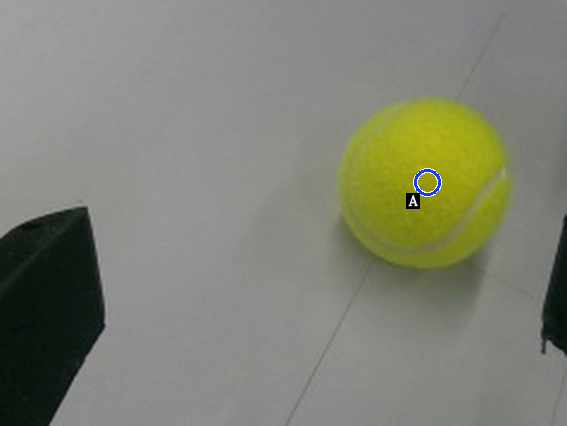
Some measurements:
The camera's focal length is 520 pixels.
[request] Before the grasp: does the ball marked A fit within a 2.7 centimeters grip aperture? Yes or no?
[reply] No
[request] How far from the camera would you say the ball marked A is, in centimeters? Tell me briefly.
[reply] Roughly 17.7 centimeters.
